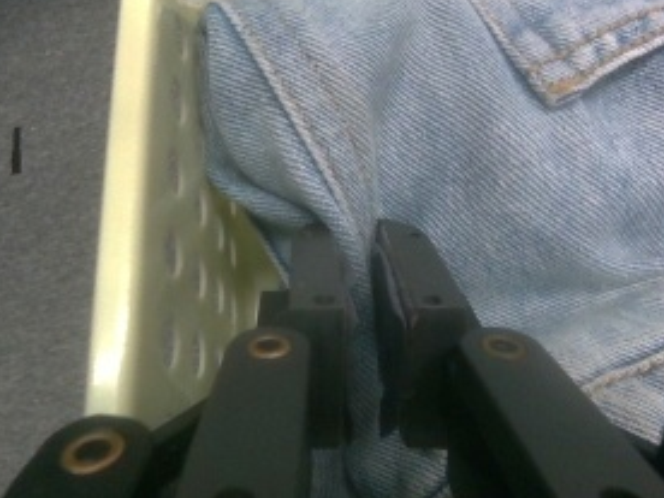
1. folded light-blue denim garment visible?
Yes.
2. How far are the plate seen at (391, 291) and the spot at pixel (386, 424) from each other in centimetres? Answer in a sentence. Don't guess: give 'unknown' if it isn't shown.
unknown
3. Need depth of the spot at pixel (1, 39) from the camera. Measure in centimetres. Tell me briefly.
Approximately 94 cm.
